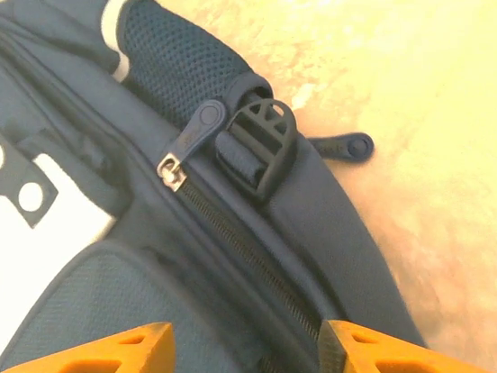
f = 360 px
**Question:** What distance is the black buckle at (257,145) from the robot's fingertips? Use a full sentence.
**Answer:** The Euclidean distance from the gripper fingertips to the black buckle at (257,145) is 2.8 in.

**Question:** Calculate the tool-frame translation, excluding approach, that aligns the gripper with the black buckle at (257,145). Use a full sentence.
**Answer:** The alignment correction needed for the black buckle at (257,145) in the end effector's frame is 0.1 in right and 1.3 in up.

